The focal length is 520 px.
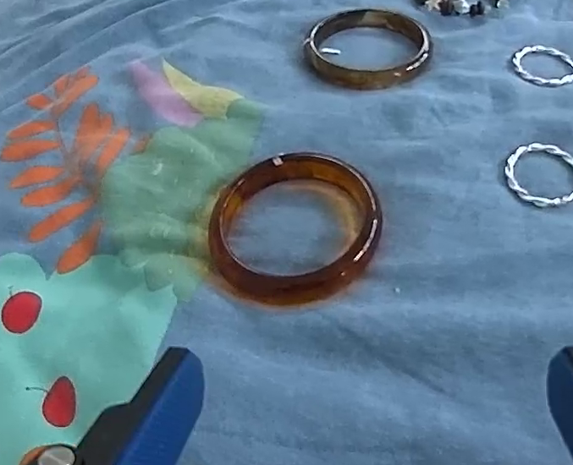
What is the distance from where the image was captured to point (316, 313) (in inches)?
7.89

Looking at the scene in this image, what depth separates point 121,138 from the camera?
10.88 inches

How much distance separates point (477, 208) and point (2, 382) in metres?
0.228

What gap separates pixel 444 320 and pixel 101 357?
0.139 metres

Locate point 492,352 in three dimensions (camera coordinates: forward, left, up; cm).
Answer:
(17.8, -7.5, -4.5)

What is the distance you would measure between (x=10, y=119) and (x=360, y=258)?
9.83 inches

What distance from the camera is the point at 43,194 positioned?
264 mm

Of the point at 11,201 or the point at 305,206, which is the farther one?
the point at 11,201

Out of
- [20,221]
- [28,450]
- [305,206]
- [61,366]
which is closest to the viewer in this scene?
[28,450]

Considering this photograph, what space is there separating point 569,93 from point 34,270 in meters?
0.302

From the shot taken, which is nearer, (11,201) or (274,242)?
(274,242)

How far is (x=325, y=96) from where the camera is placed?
0.273 meters

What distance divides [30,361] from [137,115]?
0.484 feet

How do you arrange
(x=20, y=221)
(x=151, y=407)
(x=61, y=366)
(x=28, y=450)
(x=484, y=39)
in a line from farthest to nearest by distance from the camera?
(x=484, y=39) > (x=20, y=221) > (x=61, y=366) > (x=28, y=450) > (x=151, y=407)

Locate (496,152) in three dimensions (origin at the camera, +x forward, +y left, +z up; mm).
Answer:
(237, -102, 39)

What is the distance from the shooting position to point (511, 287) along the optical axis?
19.3 centimetres

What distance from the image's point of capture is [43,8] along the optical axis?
0.413m

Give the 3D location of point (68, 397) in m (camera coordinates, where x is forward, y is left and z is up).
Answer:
(0.195, 0.092, -0.068)

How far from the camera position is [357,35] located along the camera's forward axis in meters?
0.305

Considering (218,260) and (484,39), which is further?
(484,39)

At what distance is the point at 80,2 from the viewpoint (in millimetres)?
398

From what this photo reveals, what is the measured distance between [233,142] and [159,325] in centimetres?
10.2

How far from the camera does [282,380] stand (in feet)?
0.605
